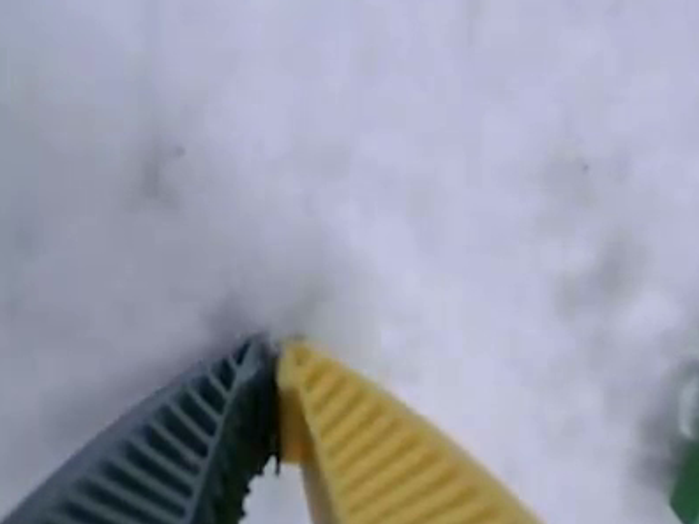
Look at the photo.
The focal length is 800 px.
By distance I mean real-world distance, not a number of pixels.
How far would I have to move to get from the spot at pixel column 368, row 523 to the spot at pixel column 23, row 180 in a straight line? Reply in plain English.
A string stretched from the spot at pixel column 368, row 523 to the spot at pixel column 23, row 180 would measure 3 in.
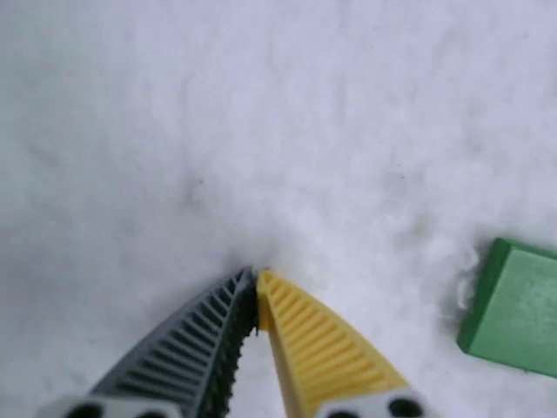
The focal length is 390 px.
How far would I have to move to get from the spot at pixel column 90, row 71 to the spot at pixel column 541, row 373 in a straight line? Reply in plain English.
A string stretched from the spot at pixel column 90, row 71 to the spot at pixel column 541, row 373 would measure 6 in.
